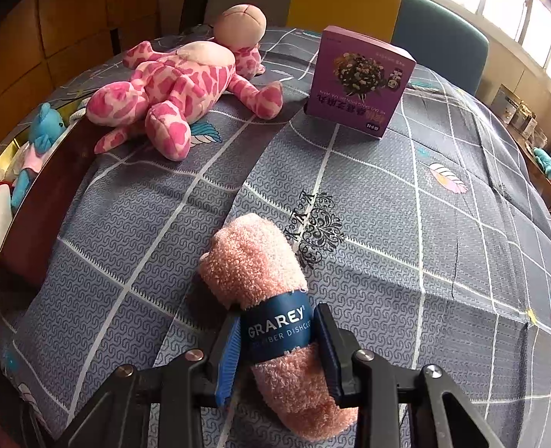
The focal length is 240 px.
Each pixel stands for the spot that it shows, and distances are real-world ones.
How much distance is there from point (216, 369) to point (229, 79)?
0.298 m

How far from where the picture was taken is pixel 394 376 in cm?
5.9

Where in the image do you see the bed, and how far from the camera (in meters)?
(438, 248), 0.178 meters

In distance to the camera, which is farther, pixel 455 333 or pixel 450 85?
pixel 450 85

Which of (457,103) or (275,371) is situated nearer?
(275,371)

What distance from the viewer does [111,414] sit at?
39 millimetres

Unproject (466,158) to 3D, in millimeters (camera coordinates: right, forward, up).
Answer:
(315, 288, 119)

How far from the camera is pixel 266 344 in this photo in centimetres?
9.6

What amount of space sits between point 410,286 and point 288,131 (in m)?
0.182

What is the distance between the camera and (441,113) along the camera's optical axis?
1.149ft

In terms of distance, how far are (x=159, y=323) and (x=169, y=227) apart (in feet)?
0.225

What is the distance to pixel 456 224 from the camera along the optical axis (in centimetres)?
20.0

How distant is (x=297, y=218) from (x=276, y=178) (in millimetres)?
39

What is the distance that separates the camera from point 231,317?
99 millimetres

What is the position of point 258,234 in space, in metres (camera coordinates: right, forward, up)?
(-0.009, 0.122, -0.006)

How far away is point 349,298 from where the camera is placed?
0.468 feet

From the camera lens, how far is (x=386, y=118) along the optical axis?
0.240m

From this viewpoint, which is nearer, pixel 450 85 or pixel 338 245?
pixel 338 245
